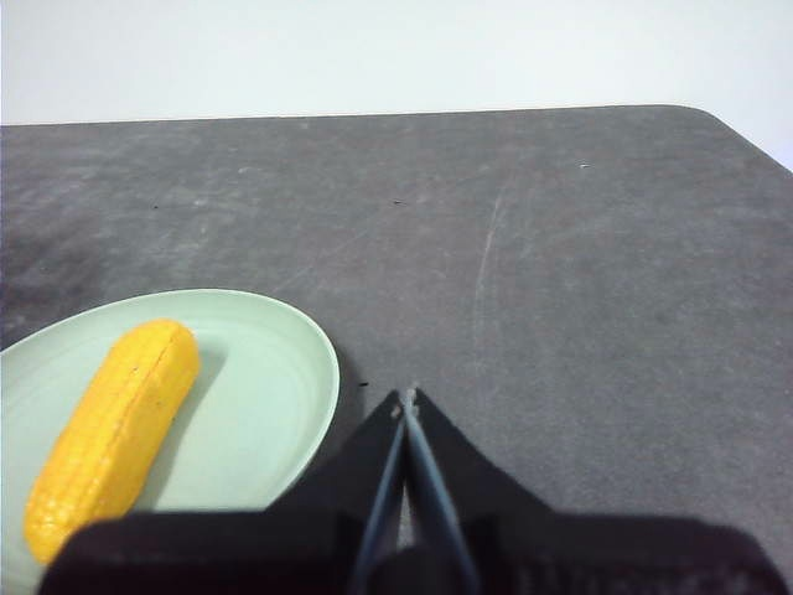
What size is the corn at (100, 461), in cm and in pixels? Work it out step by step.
Physical span ≈ 12.6 cm
Edge pixels: (49, 561), (173, 321)
Span in pixels = √((173 - 49)² + (561 - 321)²) = 270 px
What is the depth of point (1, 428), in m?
0.285
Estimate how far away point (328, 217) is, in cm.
49.2
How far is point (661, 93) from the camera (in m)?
0.704
